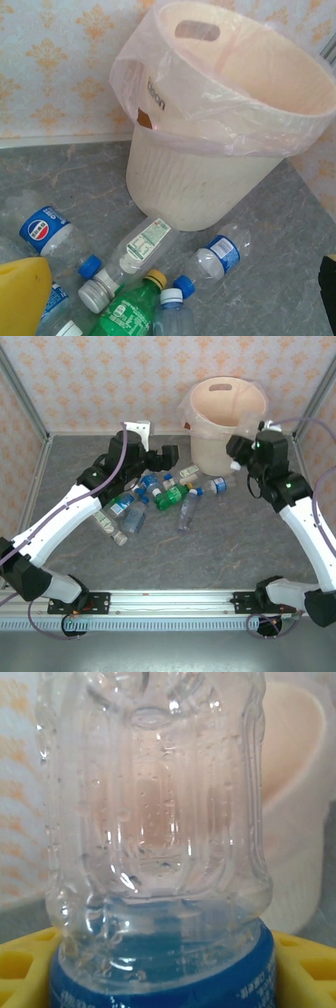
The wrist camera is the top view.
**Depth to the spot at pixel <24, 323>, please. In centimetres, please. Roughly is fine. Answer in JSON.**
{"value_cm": 8}

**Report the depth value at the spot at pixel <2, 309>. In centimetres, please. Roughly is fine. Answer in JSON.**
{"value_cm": 7}

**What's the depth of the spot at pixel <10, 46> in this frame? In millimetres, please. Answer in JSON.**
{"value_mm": 419}

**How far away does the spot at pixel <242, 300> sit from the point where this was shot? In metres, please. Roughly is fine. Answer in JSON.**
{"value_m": 0.45}

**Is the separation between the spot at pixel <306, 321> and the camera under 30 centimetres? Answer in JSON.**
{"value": false}

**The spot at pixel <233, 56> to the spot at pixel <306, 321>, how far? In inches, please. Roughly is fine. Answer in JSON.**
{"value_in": 19}

